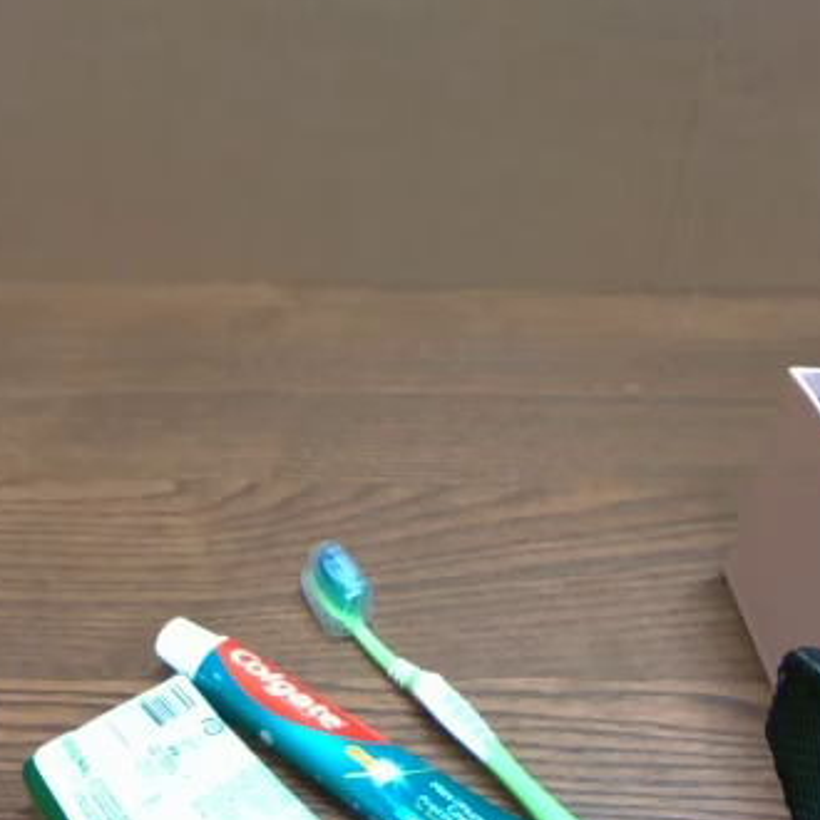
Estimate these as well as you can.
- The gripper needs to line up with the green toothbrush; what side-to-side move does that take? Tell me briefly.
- About 1.6 cm to the left, I think.
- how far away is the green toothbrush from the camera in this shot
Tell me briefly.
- 31.8 cm.
